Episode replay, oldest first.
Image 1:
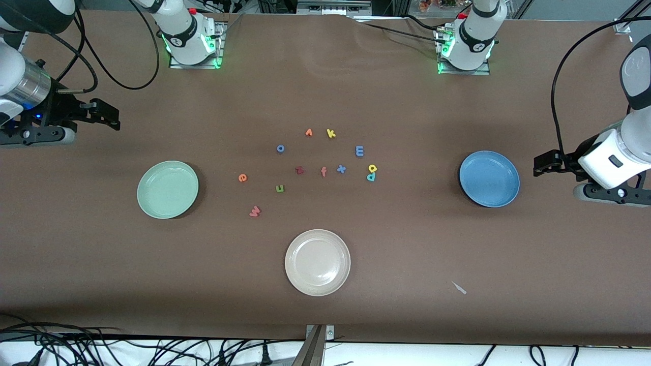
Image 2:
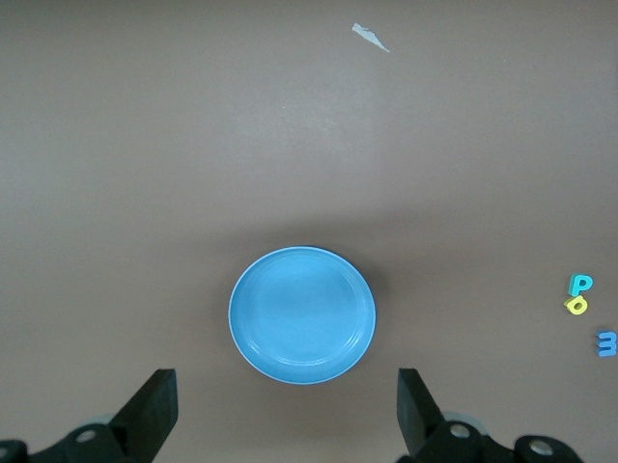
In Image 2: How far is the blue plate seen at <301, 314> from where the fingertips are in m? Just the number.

0.358

